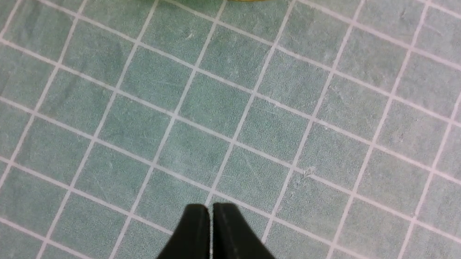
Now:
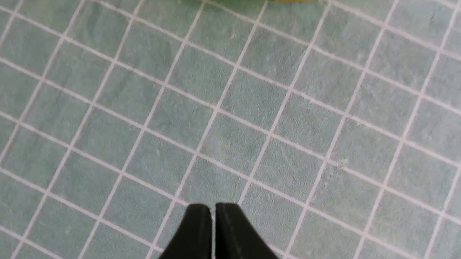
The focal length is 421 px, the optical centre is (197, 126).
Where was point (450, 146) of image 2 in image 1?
[422, 150]
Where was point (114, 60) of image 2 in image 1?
[58, 64]
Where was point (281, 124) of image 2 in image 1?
[244, 131]
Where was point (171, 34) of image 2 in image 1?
[121, 35]
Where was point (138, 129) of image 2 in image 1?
[88, 140]
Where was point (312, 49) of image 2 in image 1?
[276, 50]
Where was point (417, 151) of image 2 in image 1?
[387, 155]
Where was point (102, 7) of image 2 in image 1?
[42, 5]
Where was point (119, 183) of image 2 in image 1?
[67, 200]
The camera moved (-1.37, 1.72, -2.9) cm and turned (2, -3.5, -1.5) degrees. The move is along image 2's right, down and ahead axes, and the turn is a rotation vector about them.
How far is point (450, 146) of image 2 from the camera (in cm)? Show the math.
Match in image 1: (422, 150)
Lens distortion: small
Corrected for the turn = (422, 150) rotated by (-2, 3.5, 1.5) degrees = (456, 172)
Parallax in y = 172 - 146 = 26 px
Pixels from centre = 172 - 126 = 46 px
Depth = (focal length * move down - pixels from centre * move ahead) / parallax = (421 * 1.72 - 46 * (-2.9)) / 26 = (724.12 - (-133.4)) / 26 = 857.52 / 26 = 33.0 cm
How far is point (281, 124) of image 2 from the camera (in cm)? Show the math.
Match in image 1: (244, 131)
Lens distortion: small
Corrected for the turn = (244, 131) rotated by (-2, 3.5, 1.5) degrees = (270, 147)
Parallax in y = 147 - 124 = 23 px
Pixels from centre = 147 - 126 = 21 px
Depth = (focal length * move down - pixels from centre * move ahead) / parallax = (421 * 1.72 - 21 * (-2.9)) / 23 = (724.12 - (-60.9)) / 23 = 785.02 / 23 = 34.1 cm
